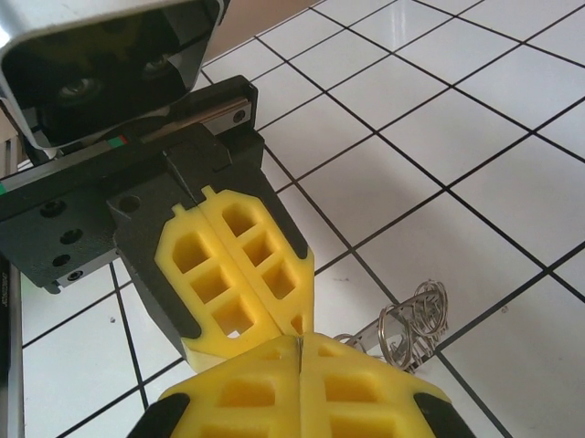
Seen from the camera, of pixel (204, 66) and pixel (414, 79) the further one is pixel (204, 66).
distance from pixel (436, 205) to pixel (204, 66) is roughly 16 inches
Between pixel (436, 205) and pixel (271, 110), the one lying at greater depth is pixel (271, 110).
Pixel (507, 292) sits 10 inches from the camera.
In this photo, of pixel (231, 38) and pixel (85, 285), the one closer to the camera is pixel (85, 285).
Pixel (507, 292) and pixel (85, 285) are 15 inches apart.
